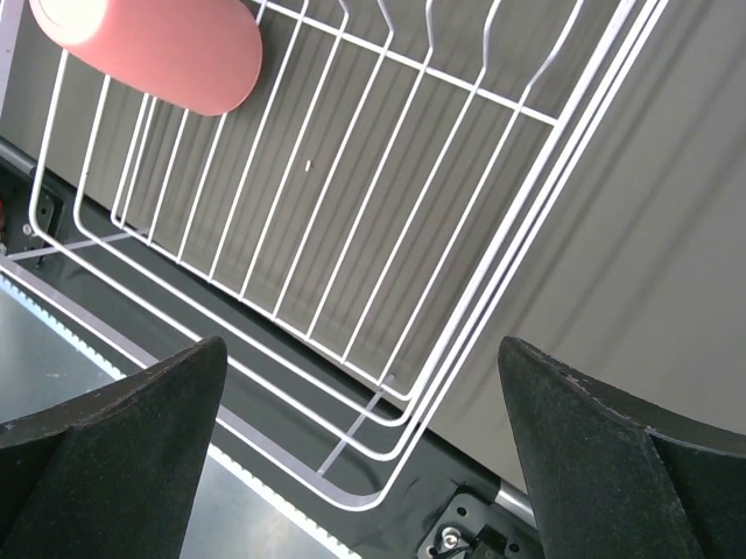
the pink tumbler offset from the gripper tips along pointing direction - 18 cm
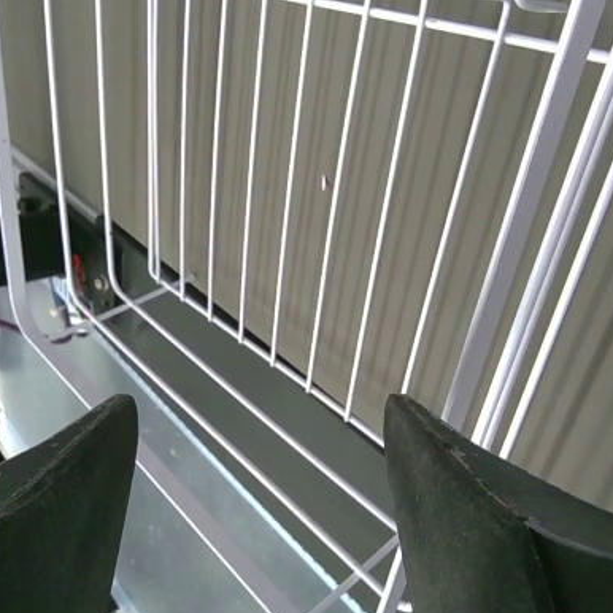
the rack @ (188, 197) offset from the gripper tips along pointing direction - 25 cm
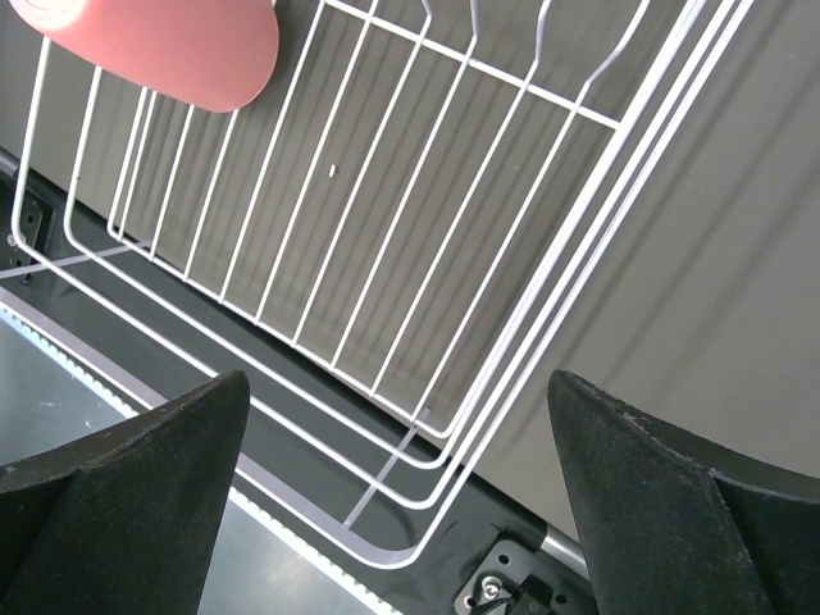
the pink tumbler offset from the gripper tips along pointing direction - 17 cm
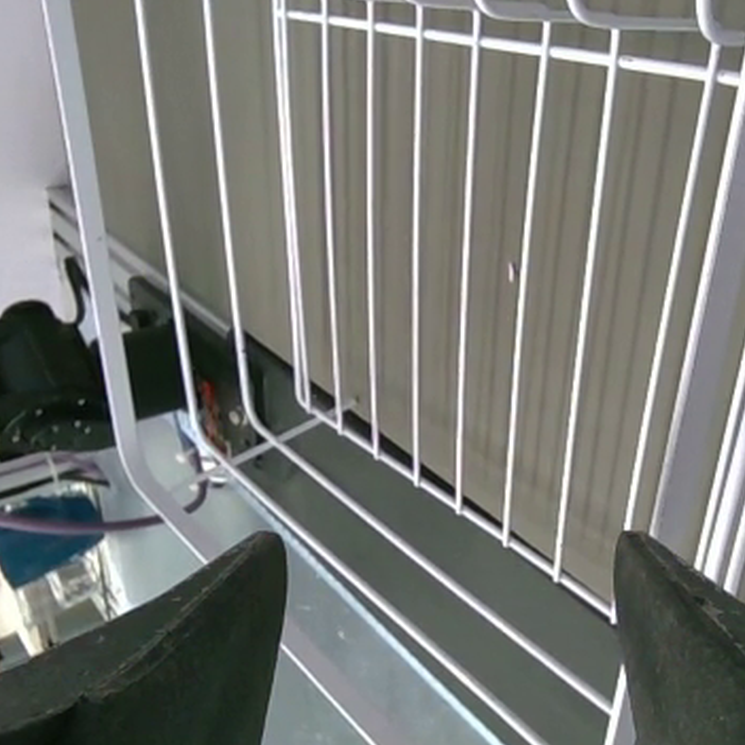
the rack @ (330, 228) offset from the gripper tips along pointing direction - 26 cm
